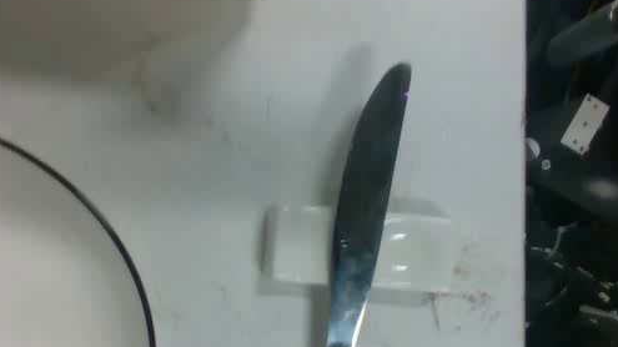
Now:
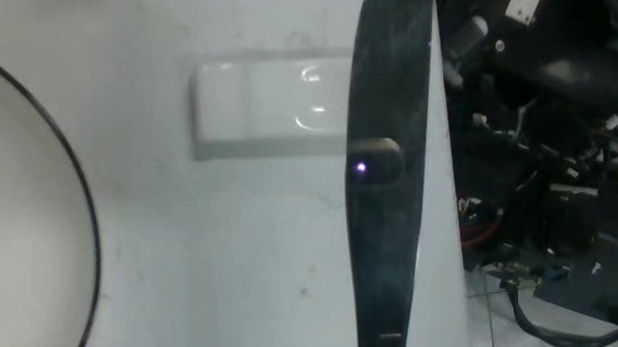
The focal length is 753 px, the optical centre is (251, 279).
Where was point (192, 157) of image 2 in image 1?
[258, 290]
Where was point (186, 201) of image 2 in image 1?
[246, 335]
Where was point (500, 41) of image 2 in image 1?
[546, 161]
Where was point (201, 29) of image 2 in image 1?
[284, 166]
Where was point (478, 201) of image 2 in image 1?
hidden
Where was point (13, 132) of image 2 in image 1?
[80, 248]
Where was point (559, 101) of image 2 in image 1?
[600, 226]
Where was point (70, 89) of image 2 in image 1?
[144, 210]
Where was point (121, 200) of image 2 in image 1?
[180, 326]
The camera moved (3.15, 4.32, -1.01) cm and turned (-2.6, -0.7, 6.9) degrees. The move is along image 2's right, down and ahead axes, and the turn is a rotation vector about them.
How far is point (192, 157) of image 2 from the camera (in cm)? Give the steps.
Match in image 1: (258, 290)
Lens distortion: small
Corrected for the turn = (258, 290) rotated by (2.6, 0.7, -6.9) degrees = (266, 254)
Parallax in y = 254 − 157 = 97 px
Pixels from centre = 254 − 279 = -25 px
Depth = (focal length × move down − pixels from centre × move ahead) / parallax = (753 × 4.32 − (-25) × (-1.01)) / 97 = (3252.96 − 25.25) / 97 = 3227.71 / 97 = 33.3 cm
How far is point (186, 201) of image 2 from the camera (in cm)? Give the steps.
Match in image 1: (246, 335)
Lens distortion: small
Corrected for the turn = (246, 335) rotated by (2.6, 0.7, -6.9) degrees = (260, 300)
Parallax in y = 300 − 201 = 99 px
Pixels from centre = 300 − 279 = 21 px
Depth = (focal length × move down − pixels from centre × move ahead) / parallax = (753 × 4.32 − 21 × (-1.01)) / 99 = (3252.96 − (-21.21)) / 99 = 3274.17 / 99 = 33.1 cm
